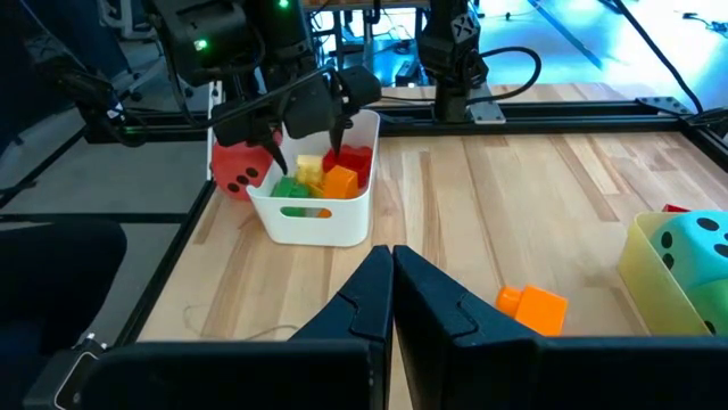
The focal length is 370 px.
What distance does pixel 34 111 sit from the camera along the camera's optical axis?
250.1 cm

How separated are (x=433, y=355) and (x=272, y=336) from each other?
32.3cm

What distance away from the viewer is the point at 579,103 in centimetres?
63.5

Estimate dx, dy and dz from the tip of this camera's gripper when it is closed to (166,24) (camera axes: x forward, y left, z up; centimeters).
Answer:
(17.8, 16.2, 15.8)

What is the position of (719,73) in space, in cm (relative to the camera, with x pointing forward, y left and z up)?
(252.9, -247.5, 88.7)

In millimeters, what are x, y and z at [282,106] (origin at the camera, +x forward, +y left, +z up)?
(351, 74, 91)

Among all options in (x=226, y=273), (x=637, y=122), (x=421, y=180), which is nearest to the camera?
(x=226, y=273)

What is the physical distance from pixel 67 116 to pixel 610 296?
130.18 inches

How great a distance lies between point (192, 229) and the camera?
478 mm

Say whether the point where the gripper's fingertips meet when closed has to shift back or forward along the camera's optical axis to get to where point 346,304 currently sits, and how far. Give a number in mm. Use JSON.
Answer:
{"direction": "back", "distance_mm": 39}

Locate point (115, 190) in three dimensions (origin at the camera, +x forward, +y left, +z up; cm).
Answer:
(192.9, 128.7, 6.2)

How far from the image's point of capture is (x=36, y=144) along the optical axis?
91.95 inches

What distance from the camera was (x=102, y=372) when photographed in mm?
35

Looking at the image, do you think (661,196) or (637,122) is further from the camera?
(637,122)

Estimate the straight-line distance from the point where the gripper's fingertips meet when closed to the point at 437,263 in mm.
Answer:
321

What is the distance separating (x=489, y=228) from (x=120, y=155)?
93.50 inches

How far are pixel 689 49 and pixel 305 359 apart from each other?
4.027 metres

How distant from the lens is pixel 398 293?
0.303 ft

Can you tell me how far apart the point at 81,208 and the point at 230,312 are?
1.923 m

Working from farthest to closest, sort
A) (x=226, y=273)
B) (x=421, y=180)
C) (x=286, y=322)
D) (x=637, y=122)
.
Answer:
(x=637, y=122) → (x=421, y=180) → (x=226, y=273) → (x=286, y=322)

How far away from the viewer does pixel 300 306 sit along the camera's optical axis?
38.4 centimetres

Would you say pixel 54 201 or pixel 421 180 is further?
pixel 54 201

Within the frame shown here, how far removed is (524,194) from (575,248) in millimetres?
101

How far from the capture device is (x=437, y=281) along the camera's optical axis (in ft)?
0.262

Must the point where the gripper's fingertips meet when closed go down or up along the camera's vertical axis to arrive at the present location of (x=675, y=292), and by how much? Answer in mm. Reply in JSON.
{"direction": "down", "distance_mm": 58}

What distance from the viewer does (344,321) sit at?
6.4 centimetres

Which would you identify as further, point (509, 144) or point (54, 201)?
point (54, 201)
